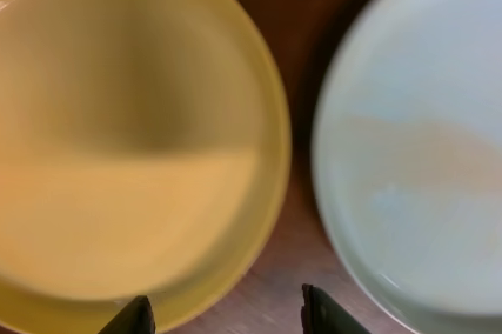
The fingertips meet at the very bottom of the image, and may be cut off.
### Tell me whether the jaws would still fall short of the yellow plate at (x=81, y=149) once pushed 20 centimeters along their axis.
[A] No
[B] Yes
A

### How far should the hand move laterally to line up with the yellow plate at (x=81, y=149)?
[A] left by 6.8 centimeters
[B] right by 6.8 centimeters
A

